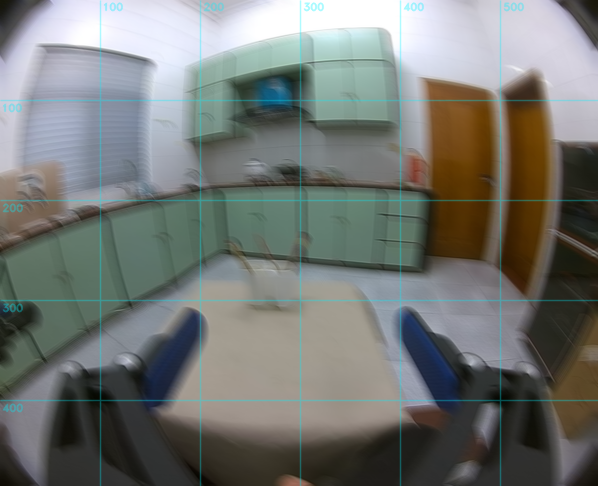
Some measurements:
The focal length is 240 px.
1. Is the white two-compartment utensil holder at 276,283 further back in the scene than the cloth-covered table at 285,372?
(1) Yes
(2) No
1
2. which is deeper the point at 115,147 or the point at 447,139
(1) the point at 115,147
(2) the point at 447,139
2
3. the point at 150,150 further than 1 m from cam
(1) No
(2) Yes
2
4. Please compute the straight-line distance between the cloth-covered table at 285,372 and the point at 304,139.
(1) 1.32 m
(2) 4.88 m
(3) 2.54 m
3
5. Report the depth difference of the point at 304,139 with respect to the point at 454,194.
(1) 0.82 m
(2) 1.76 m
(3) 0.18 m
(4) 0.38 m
4
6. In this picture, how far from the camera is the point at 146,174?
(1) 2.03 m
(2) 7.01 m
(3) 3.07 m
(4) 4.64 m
1
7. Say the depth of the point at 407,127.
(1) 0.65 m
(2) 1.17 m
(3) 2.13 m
3
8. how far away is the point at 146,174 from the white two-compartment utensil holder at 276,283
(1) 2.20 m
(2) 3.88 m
1
